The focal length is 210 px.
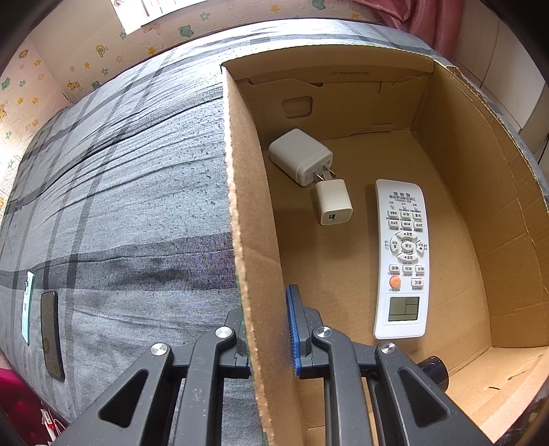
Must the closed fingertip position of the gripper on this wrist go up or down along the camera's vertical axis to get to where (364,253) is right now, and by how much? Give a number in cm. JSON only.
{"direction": "up", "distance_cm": 2.1}

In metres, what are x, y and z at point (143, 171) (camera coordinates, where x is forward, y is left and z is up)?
(0.255, 0.184, 0.096)

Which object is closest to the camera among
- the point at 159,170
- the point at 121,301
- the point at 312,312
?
the point at 312,312

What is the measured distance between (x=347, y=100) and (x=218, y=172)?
0.16 metres

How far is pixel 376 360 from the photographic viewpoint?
0.06 m

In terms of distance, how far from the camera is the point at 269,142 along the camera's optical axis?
214 mm

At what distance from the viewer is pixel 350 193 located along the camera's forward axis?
0.19 m

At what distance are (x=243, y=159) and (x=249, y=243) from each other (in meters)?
0.04

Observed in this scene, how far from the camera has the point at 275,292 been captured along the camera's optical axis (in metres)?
0.09

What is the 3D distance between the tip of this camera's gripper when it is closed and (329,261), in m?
0.07

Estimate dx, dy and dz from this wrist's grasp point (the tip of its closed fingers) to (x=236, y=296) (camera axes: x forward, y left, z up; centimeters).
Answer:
(4.1, 2.9, -1.5)

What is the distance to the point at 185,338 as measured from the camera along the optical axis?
16.2 cm

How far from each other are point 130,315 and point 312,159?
24.0 cm

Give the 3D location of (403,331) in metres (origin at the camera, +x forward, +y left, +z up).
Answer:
(0.129, -0.103, -0.073)

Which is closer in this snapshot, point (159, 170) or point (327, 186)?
point (327, 186)

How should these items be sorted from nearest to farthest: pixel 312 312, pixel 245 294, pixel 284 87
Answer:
pixel 245 294 < pixel 312 312 < pixel 284 87

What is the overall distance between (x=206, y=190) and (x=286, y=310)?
17.1 cm

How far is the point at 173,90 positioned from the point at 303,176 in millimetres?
403

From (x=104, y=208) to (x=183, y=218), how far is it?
0.16 meters

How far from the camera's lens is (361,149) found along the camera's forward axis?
20.7 cm

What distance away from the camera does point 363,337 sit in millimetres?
145

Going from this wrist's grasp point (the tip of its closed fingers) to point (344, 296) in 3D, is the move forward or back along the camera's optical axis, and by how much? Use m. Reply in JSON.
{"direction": "forward", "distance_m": 0.029}

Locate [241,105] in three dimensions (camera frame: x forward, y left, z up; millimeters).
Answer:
(131, 21, 96)

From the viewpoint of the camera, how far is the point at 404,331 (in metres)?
0.13

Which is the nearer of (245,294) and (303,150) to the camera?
(245,294)

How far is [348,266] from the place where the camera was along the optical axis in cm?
16.8

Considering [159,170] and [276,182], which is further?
[159,170]
